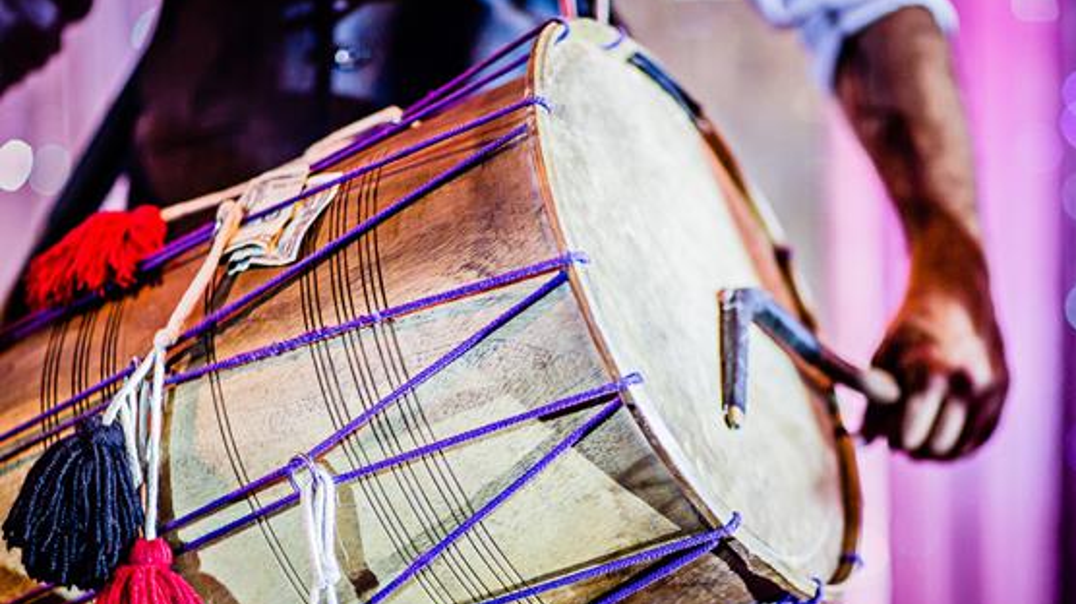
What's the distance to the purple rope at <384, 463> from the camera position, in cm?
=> 81.5
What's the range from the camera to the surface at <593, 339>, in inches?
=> 30.2
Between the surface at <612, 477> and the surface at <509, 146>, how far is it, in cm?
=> 18.2
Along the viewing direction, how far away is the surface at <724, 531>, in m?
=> 0.799
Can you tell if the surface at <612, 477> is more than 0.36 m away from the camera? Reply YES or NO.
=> YES
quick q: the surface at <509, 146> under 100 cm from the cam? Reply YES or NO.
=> YES
